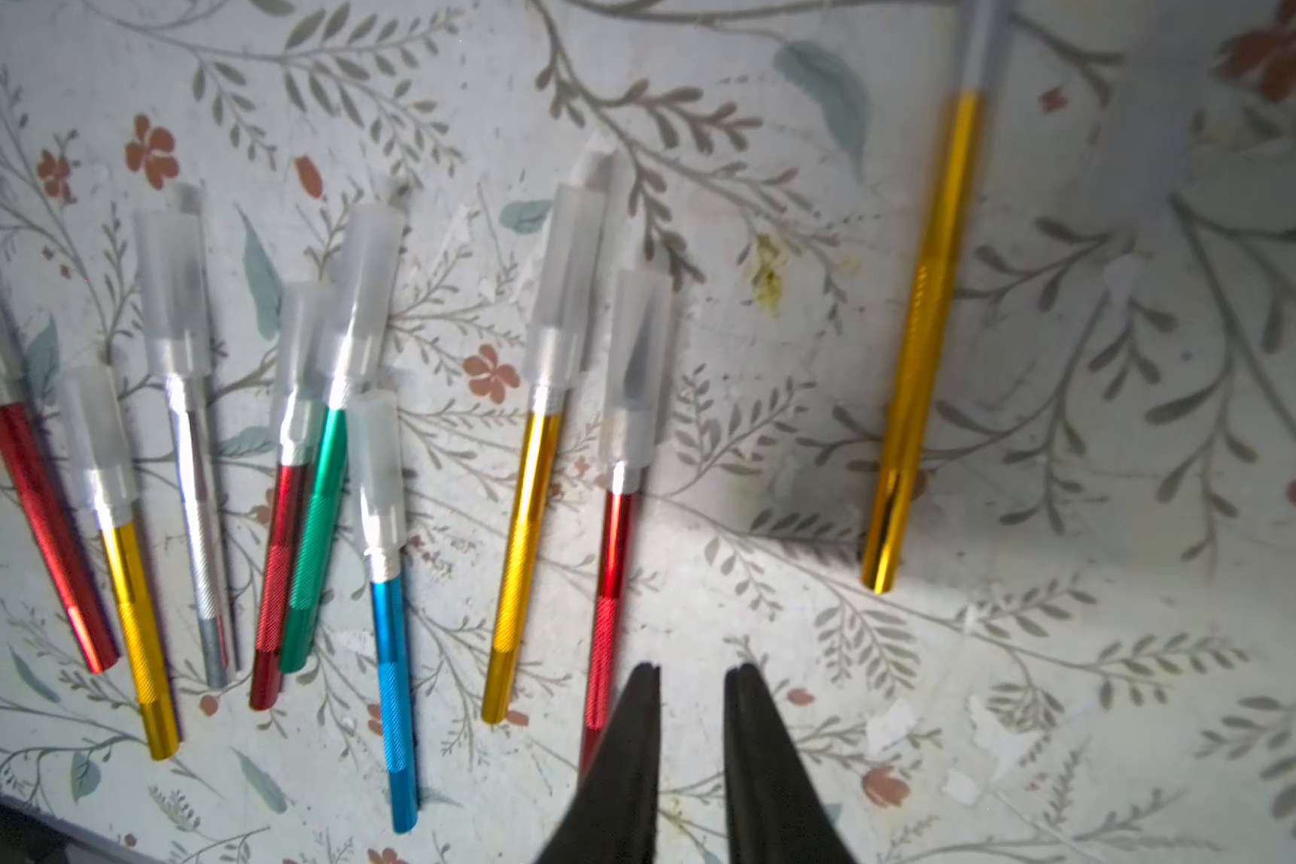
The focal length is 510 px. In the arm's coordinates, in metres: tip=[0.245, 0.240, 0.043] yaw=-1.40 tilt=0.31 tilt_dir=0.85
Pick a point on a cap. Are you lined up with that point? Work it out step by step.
Cap: pixel (168, 232)
Going straight down, the gripper lands at: (731, 587)
Offset right in the image ~ -0.140 m
Offset up in the image ~ 0.081 m
Image right, in the arm's axes = (cos(yaw), sin(yaw)) = (cos(-1.40), sin(-1.40)) = (0.170, -0.985)
Image up, in the arm's axes = (-sin(yaw), cos(yaw)) = (0.985, 0.170)
Move = offset right * image right + offset up * image up = -0.140 * (0.170, -0.985) + 0.081 * (0.985, 0.170) = (0.056, 0.152) m
Target = tip + move = (0.245, 0.240) + (0.056, 0.152) = (0.301, 0.392) m
Distance to move = sqrt(0.056**2 + 0.152**2) = 0.162 m
Lined up (within 0.02 m)? 0.162 >= 0.02, so no
